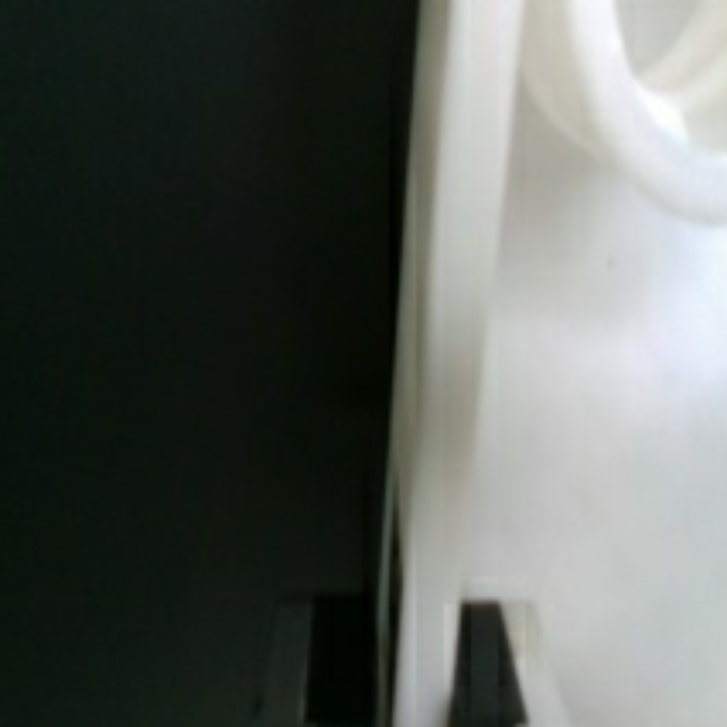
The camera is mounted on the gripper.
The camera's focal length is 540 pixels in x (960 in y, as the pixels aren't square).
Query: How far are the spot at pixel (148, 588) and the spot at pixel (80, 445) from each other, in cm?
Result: around 2.1 cm
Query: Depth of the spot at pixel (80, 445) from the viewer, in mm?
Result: around 105 mm
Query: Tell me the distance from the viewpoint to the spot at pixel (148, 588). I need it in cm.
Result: around 11.1 cm
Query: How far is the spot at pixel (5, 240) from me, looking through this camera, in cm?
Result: around 9.7 cm
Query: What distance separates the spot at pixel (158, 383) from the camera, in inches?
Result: around 4.0 in
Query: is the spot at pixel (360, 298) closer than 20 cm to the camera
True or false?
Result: true
